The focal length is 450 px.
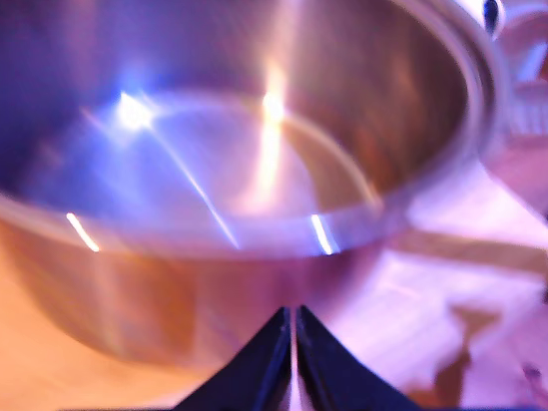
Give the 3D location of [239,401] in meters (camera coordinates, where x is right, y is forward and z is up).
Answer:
(-0.006, 0.080, -0.035)

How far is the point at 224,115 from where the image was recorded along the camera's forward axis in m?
0.308

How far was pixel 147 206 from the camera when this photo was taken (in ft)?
0.821

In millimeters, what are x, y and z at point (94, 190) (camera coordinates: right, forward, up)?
(-99, 253, 8)

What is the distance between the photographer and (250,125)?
1.000ft

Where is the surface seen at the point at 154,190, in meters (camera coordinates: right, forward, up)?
(-0.068, 0.259, 0.009)

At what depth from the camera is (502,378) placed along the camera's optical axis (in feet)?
1.186

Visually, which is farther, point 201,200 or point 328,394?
point 201,200

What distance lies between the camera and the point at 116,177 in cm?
26.1

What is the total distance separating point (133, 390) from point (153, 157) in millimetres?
137

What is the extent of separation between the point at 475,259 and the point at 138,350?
0.632 feet

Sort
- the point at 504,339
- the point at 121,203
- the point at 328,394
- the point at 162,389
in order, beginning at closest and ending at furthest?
1. the point at 328,394
2. the point at 162,389
3. the point at 121,203
4. the point at 504,339

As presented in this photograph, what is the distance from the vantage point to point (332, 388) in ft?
0.276

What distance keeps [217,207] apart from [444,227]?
139 millimetres

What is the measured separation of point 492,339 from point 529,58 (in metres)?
0.581

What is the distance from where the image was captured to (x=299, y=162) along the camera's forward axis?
0.952 ft

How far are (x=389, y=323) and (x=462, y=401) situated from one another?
17.1cm

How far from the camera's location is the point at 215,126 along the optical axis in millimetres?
299

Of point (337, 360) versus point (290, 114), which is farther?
point (290, 114)

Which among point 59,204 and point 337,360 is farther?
point 59,204

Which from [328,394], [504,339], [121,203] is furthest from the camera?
[504,339]

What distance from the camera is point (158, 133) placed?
0.288 m

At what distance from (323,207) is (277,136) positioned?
0.064 meters
